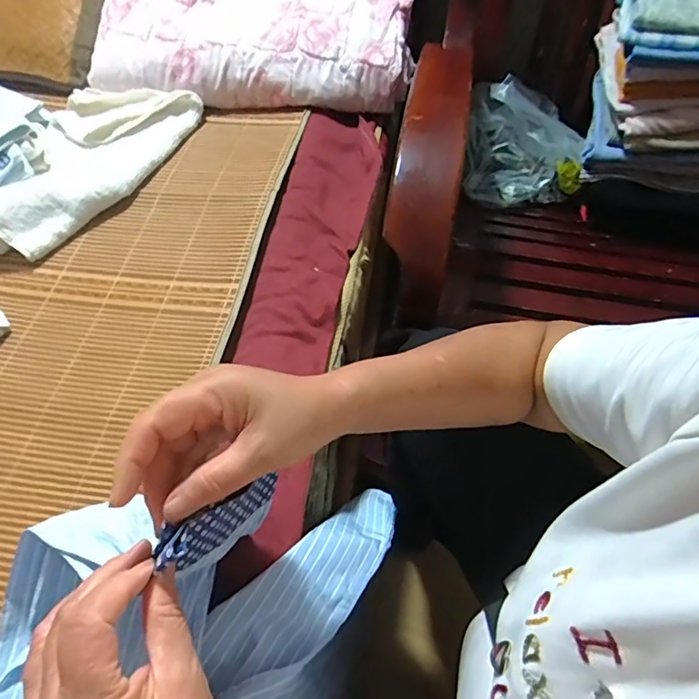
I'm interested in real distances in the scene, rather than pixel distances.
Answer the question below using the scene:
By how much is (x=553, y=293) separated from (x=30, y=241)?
2.223 ft

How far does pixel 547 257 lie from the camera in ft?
2.543

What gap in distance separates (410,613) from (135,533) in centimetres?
59.1

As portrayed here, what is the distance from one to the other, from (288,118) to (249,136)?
6.4cm

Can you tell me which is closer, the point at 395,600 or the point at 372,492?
the point at 372,492

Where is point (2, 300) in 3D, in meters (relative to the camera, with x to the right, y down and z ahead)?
(-0.391, -0.055, 0.580)

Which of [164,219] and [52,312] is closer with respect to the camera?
[52,312]

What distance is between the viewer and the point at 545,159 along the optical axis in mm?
827

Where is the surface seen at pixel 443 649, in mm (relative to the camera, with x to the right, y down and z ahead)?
(141, 452, 777)

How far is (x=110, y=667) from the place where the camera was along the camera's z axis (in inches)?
9.19

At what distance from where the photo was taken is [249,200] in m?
0.630

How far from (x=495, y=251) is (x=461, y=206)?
127 mm

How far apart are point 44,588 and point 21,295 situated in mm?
352

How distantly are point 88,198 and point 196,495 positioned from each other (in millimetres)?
488

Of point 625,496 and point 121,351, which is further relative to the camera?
point 121,351

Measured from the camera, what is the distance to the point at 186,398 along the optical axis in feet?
0.932

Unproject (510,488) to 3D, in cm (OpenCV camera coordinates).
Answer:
(16.0, 13.9, 51.5)

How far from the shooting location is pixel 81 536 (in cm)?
34.3

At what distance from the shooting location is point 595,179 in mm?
807

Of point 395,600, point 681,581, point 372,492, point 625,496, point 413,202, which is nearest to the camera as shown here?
point 681,581

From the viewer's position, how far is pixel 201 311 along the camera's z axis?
1.803ft

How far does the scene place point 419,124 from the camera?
575mm

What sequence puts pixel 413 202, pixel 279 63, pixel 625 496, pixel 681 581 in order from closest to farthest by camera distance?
pixel 681 581 < pixel 625 496 < pixel 413 202 < pixel 279 63
